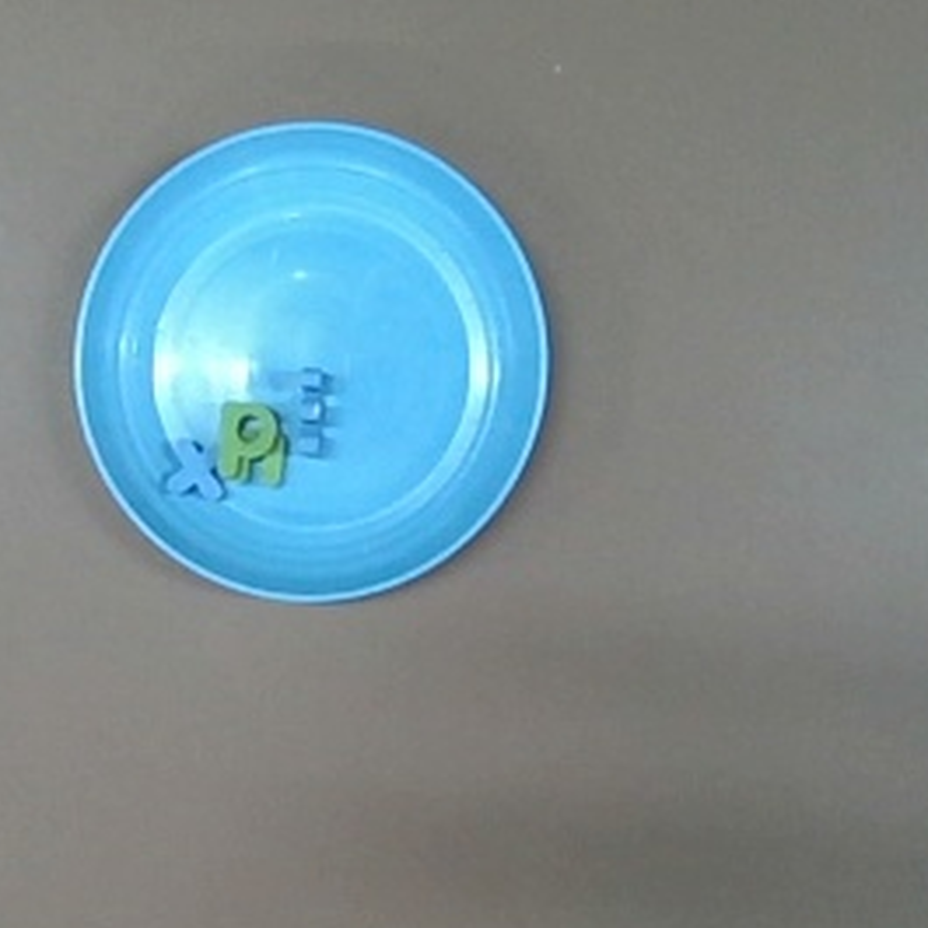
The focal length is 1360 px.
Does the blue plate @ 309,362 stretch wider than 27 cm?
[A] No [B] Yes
[A]
